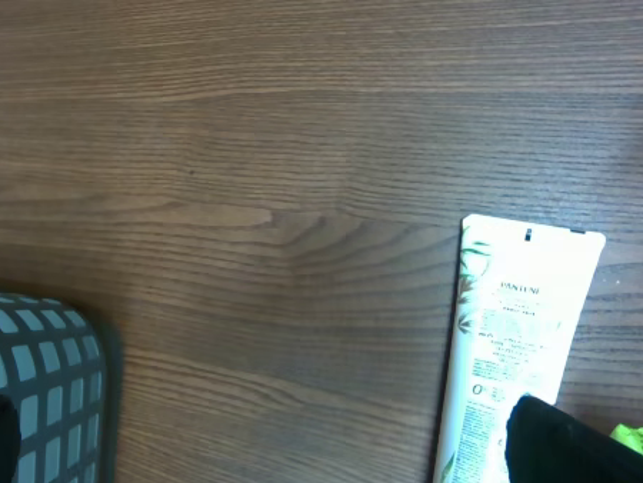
The separation between the fingertips and the white tube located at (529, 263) measures 25 cm.
